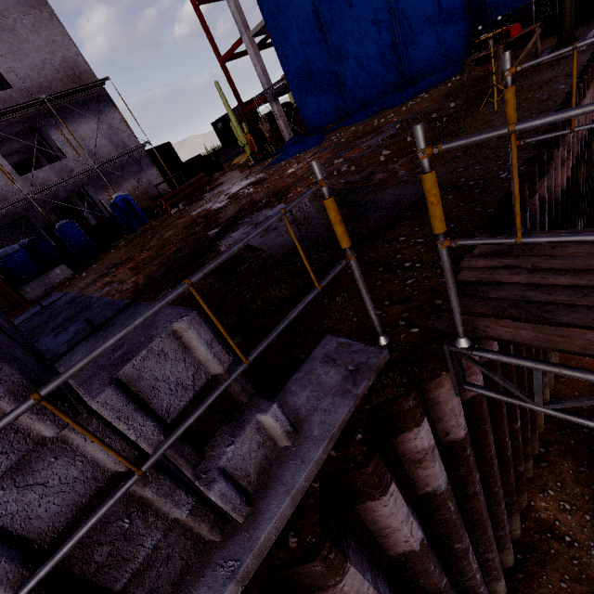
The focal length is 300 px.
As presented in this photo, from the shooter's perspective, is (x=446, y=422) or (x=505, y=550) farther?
(x=505, y=550)

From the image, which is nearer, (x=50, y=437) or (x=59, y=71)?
(x=50, y=437)

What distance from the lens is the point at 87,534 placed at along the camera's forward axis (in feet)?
3.97

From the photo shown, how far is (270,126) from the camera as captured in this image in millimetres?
34469

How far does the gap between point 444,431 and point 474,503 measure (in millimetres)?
1524

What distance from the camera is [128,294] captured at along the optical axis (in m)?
7.43

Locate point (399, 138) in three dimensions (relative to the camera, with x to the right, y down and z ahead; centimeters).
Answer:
(279, -430, 808)

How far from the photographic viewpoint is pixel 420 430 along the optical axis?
81.7 inches

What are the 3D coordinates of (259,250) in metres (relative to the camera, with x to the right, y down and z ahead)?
(-0.73, -0.90, 5.73)

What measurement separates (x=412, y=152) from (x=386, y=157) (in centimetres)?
85

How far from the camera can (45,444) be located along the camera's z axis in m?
1.17

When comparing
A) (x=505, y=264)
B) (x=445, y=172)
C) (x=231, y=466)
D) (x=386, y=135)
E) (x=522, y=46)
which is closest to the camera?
(x=231, y=466)

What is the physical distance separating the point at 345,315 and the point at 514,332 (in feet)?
4.41

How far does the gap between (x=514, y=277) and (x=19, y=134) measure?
2878 centimetres

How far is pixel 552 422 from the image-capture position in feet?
20.7

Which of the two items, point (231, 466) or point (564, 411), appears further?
point (564, 411)

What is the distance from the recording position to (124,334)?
1.11 metres

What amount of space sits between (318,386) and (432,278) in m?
1.49

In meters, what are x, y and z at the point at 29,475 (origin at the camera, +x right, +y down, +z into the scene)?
(-1.03, 0.68, 1.14)

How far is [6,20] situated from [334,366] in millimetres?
27167

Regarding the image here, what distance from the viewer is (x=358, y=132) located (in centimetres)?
1242

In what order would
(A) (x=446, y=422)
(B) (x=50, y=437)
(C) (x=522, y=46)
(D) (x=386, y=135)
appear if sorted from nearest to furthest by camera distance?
1. (B) (x=50, y=437)
2. (A) (x=446, y=422)
3. (D) (x=386, y=135)
4. (C) (x=522, y=46)

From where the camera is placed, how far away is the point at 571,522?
5383 mm
